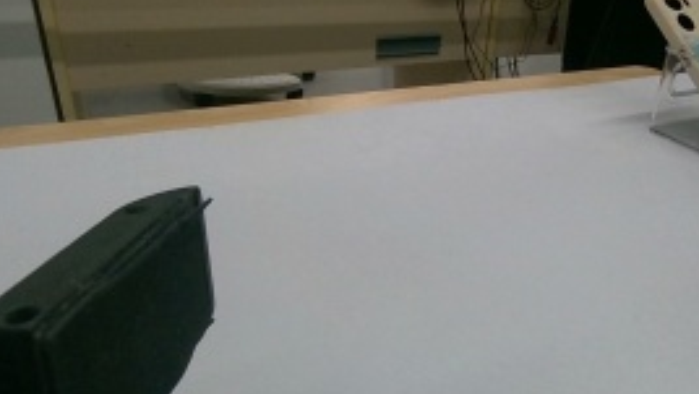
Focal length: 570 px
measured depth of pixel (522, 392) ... 0.216 meters
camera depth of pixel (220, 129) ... 0.443 meters
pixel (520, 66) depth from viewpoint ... 1.843 meters
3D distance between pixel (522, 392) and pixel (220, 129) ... 0.307 meters
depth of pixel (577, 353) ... 0.234 meters
